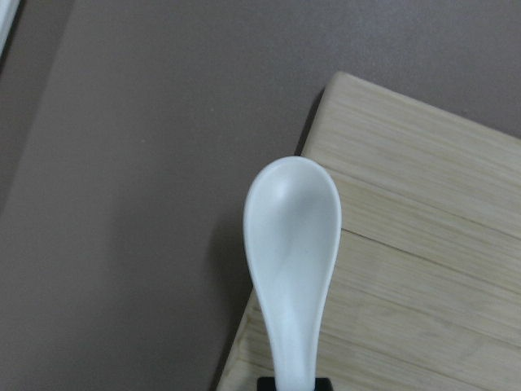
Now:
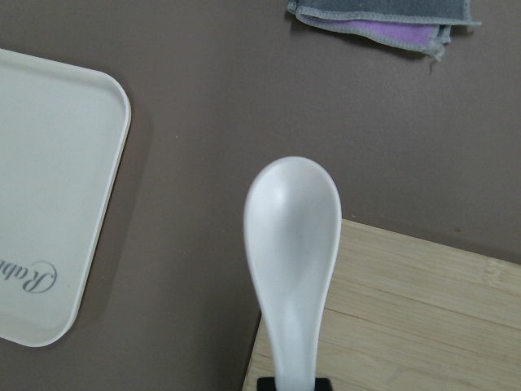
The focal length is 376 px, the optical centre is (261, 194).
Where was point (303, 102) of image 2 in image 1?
out of view
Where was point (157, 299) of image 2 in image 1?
[91, 215]
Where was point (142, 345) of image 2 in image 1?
[61, 290]
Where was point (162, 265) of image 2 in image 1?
[103, 159]
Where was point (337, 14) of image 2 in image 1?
out of view
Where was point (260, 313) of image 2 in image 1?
hidden
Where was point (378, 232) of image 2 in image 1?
[472, 128]
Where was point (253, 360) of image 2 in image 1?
[252, 320]
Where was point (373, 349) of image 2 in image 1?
[443, 310]
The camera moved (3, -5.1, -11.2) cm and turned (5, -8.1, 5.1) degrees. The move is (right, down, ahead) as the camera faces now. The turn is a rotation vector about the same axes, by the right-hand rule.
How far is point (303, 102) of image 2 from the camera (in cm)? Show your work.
Same point in image 1: out of view, so can't triangulate
Depth by eye ≈ 29.1 cm
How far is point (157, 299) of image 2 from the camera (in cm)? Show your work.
Same point in image 1: (91, 215)
Lens distortion: small
Corrected for the turn = (91, 215) rotated by (-5, 8.1, -5.1) degrees = (154, 258)
Shift in y = 258 - 299 = -41 px
Pixels from centre = 258 - 194 = 64 px
Depth = (focal length · move down - pixels from centre · move ahead) / shift = (376 · (-5.1) - 64 · (-11.2)) / (-41) = (-1917.6 - (-716.8)) / (-41) = -1200.8 / (-41) = 29.3 cm
